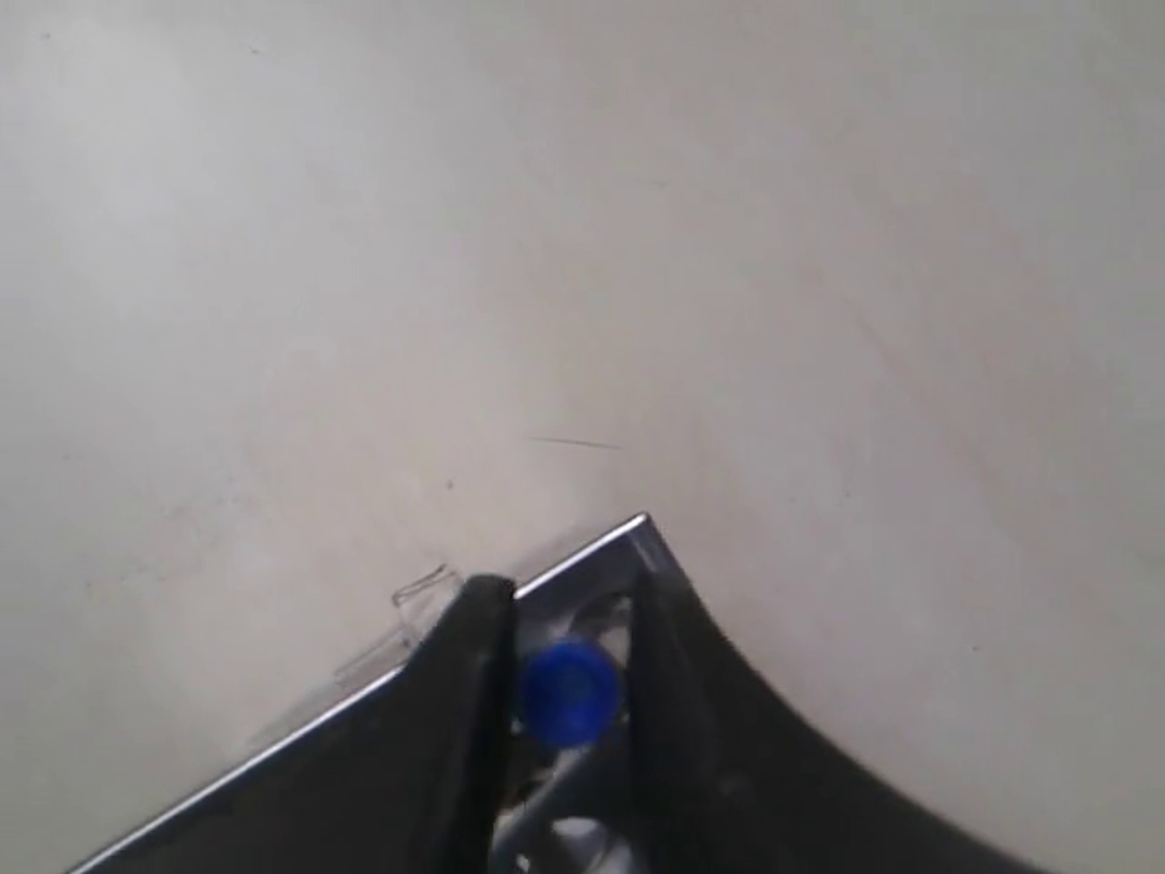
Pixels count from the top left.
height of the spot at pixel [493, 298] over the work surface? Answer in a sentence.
The spot at pixel [493, 298] is 0.0 in above the work surface.
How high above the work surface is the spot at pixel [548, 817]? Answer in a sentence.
The spot at pixel [548, 817] is 3.5 in above the work surface.
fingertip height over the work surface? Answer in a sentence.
To bring its tips level with the work surface, the hand must descend 4.8 in.
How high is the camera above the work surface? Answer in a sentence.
The camera is 9.7 in above the work surface.
